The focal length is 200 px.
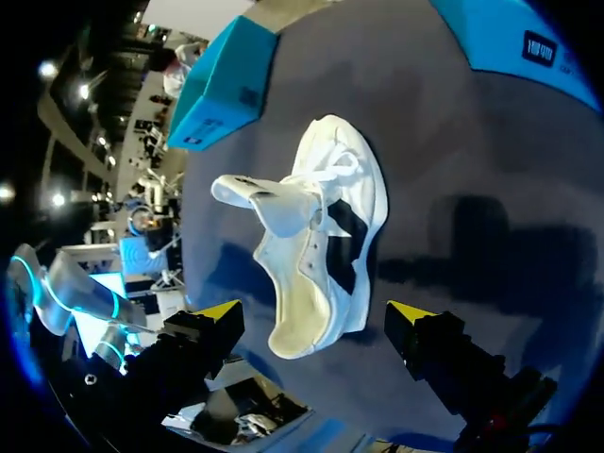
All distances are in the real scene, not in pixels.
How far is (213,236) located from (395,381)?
552 mm

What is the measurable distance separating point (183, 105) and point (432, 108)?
2.419 feet

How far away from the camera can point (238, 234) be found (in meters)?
0.430

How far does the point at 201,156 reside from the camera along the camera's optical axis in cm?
58.5

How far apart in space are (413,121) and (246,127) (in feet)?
1.202

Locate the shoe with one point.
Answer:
[327, 241]

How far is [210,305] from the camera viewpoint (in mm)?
584

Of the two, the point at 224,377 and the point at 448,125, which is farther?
the point at 224,377

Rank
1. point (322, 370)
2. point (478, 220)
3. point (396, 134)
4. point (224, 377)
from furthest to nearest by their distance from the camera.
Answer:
point (224, 377) > point (322, 370) > point (396, 134) > point (478, 220)

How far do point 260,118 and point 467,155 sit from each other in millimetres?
390

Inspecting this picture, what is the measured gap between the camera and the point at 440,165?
0.602 ft

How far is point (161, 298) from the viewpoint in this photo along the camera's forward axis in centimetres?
305.9

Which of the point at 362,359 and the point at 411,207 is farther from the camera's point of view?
the point at 362,359

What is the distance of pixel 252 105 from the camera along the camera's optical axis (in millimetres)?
345

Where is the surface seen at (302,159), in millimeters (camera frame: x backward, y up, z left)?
(-224, 87, 15)

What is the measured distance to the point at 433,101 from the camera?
174 millimetres

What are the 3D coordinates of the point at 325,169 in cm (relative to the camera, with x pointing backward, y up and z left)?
(-19.8, 6.5, -1.1)

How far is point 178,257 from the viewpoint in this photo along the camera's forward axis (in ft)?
8.428
